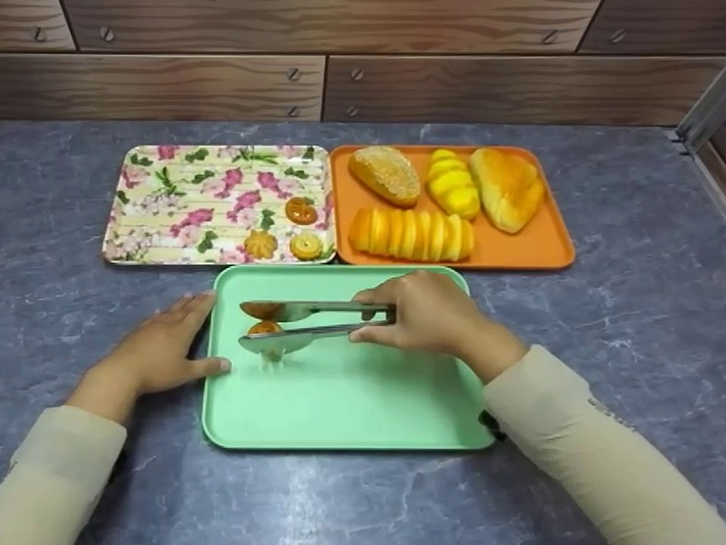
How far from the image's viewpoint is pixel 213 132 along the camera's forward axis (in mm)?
746

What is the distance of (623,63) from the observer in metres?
0.796

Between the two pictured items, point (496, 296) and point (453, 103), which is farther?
point (453, 103)

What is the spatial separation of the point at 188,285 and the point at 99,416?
0.228m

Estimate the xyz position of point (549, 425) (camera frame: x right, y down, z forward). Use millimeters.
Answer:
(142, 119, 420)

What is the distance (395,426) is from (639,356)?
11.86 inches

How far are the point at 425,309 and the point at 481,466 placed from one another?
18.1 centimetres

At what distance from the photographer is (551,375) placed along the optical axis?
17.22 inches

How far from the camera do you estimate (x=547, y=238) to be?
0.700m

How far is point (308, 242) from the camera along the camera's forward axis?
64.2 centimetres

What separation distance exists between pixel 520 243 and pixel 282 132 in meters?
0.376

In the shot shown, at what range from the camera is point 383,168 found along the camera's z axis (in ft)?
2.213

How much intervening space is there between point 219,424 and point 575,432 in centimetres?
31.8

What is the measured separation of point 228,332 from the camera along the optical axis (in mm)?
554

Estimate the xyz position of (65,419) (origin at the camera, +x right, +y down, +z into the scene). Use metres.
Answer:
(-0.242, 0.121, 0.376)

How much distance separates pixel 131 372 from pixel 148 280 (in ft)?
0.597

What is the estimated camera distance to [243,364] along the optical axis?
1.776 feet

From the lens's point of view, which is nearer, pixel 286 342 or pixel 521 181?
pixel 286 342

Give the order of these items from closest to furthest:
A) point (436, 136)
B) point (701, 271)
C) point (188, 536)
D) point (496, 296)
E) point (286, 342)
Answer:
point (188, 536)
point (286, 342)
point (496, 296)
point (701, 271)
point (436, 136)

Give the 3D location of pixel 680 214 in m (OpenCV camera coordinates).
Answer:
(0.429, -0.080, 0.773)

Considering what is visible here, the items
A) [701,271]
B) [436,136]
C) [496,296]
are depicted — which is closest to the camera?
[496,296]

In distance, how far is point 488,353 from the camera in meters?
0.455

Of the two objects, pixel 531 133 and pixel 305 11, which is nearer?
pixel 305 11
